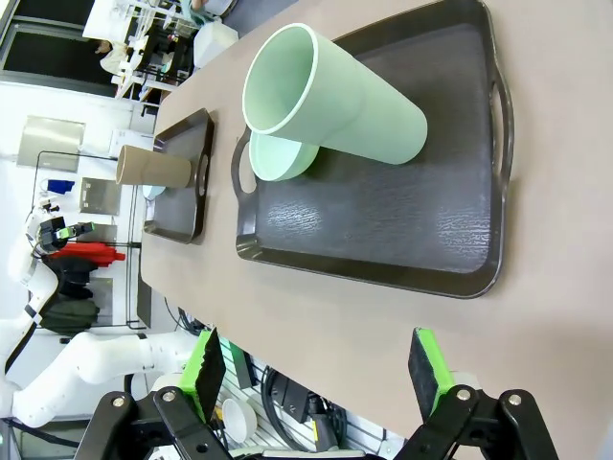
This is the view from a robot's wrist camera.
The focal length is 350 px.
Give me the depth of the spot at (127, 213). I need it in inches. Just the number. 156.7
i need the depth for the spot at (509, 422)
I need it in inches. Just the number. 3.0
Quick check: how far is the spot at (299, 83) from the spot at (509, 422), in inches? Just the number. 11.2
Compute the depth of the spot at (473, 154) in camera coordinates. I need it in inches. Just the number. 11.0
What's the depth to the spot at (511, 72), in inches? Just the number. 9.7
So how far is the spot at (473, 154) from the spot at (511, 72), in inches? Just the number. 3.4
